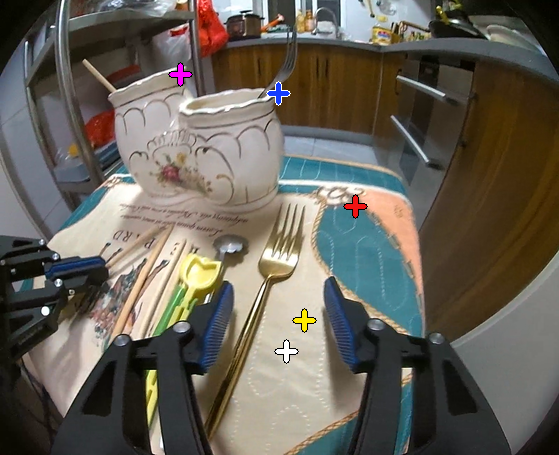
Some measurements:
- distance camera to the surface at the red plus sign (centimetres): 19.5
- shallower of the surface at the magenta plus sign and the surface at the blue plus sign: surface at the magenta plus sign
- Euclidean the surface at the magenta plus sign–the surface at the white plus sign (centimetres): 22.9
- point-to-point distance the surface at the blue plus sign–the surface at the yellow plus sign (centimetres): 157.7
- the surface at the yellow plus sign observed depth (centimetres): 12.5
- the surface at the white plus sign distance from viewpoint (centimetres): 11.1
